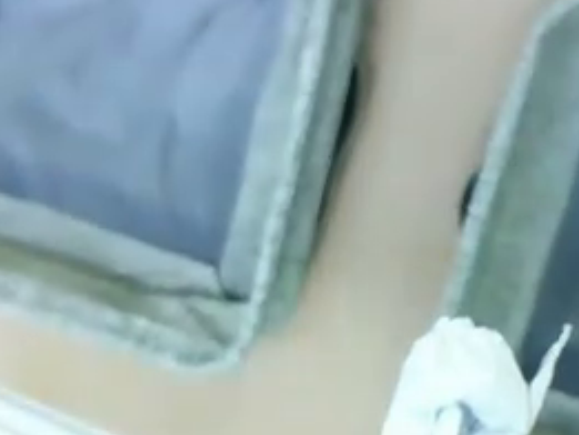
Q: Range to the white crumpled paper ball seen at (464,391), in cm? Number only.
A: 12.9
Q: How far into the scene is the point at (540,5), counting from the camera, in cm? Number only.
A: 35.8
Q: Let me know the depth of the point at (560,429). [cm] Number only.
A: 38.1
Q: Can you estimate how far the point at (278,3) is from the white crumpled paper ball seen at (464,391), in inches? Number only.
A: 11.5
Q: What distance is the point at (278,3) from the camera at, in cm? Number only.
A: 38.6
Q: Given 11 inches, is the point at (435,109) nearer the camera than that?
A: No.
